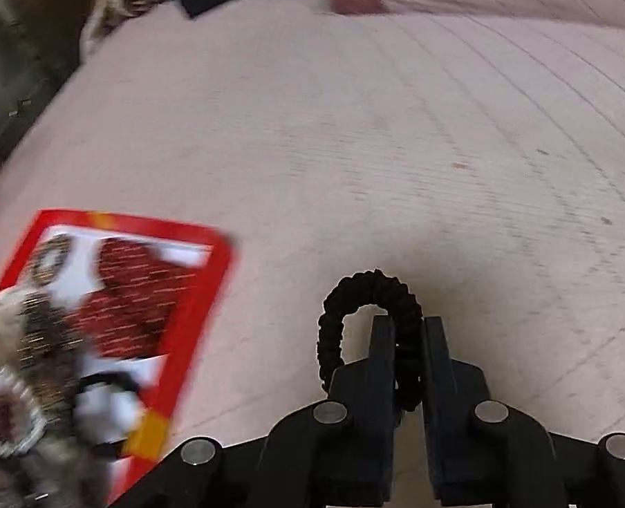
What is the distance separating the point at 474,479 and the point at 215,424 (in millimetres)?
186

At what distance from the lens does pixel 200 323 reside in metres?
0.251

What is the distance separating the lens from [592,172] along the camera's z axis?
0.682ft

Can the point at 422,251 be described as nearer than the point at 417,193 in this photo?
Yes

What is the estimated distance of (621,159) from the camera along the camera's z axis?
0.204 meters

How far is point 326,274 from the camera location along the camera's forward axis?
0.807 ft

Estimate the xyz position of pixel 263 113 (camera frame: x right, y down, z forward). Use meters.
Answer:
(-0.047, -0.123, 0.363)

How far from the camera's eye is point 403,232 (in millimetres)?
241

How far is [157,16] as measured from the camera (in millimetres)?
636

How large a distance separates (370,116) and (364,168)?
0.055m

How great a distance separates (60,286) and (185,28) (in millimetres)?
412

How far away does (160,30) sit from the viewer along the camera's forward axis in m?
0.587

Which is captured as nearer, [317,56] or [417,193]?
[417,193]

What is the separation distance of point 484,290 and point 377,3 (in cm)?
37.3

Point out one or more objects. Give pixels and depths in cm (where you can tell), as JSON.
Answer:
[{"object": "tray", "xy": [61, 218], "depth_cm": 37.5}, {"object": "black coiled hair tie", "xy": [369, 294]}, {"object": "pink quilted bed", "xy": [615, 224], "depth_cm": 18.7}]

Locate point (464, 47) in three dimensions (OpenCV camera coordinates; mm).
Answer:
(127, -179, 320)

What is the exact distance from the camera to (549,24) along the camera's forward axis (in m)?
0.307

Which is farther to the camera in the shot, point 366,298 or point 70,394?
point 70,394
